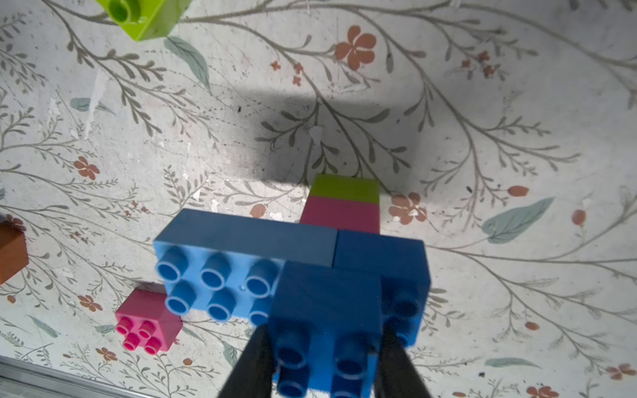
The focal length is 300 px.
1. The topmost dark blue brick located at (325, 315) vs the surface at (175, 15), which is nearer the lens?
topmost dark blue brick located at (325, 315)
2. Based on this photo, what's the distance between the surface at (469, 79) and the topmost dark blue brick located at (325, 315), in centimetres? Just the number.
9.9
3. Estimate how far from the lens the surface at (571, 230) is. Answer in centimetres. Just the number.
13.9
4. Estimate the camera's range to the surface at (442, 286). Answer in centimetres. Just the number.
17.1
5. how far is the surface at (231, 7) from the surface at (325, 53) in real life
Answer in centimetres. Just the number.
4.2
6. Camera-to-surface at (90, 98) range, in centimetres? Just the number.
14.9
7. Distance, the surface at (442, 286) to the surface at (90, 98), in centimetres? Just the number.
20.8
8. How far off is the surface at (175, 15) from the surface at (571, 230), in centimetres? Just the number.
19.9
